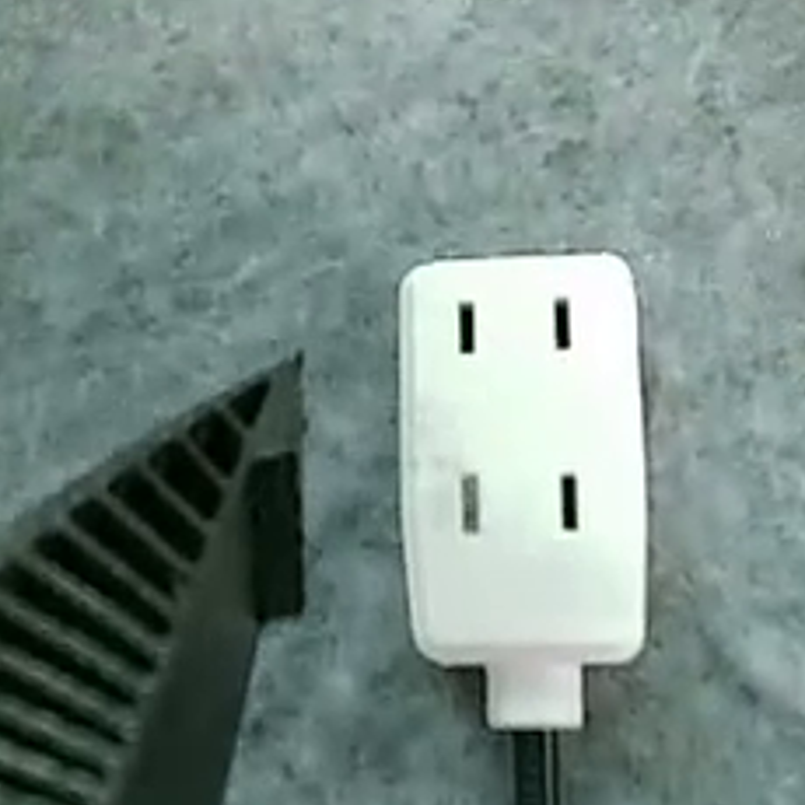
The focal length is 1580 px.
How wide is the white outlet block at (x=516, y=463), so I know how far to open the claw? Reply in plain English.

Around 2.9 cm, I'd say.

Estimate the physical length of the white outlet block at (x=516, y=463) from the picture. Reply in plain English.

It's 5.6 cm long.

